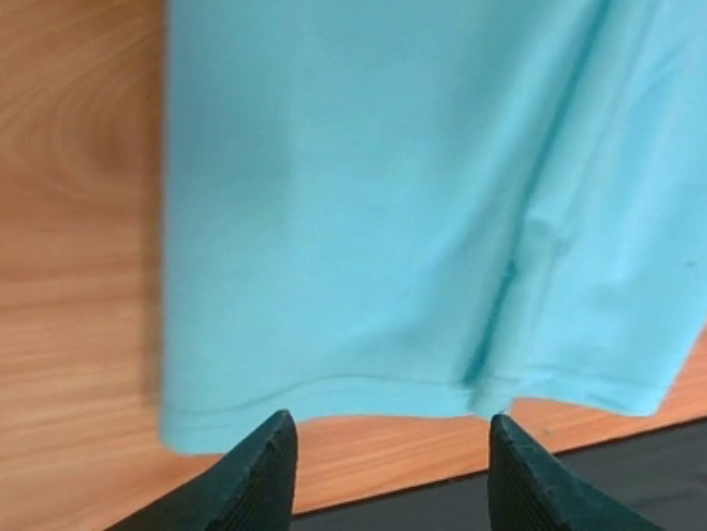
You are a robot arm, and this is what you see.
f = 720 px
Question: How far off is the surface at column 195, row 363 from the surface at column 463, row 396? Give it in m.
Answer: About 0.097 metres.

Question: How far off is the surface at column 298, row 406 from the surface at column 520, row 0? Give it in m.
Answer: About 0.139 metres.

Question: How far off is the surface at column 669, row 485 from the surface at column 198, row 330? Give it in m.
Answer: About 0.279 metres.

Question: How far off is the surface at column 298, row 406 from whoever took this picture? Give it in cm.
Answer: The depth is 23.9 centimetres.

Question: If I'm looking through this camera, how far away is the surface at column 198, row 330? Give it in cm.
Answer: I'd say 21.2 centimetres.

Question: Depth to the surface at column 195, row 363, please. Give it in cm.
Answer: Somewhere near 21.5 centimetres.

